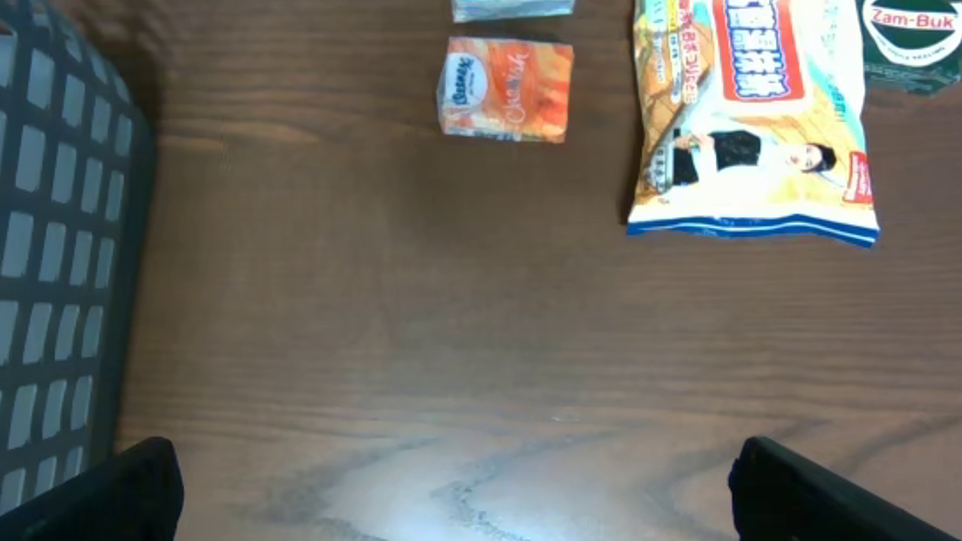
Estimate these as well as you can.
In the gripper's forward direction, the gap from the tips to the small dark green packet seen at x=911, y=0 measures 29 centimeters.
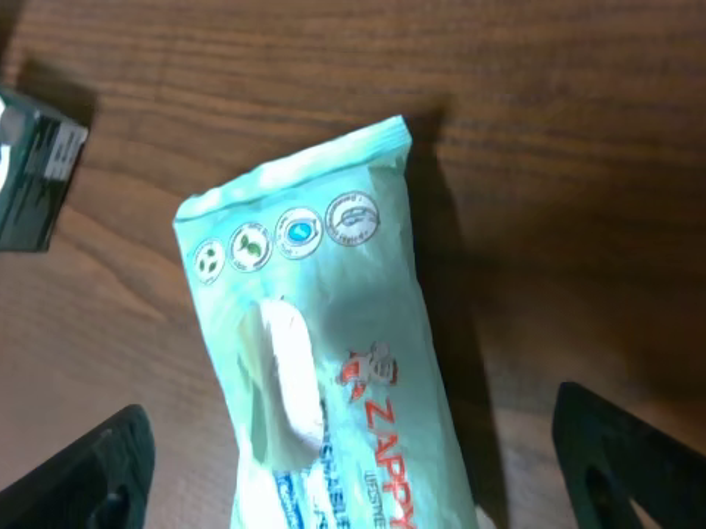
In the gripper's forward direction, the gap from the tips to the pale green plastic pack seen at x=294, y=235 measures 4 centimeters.
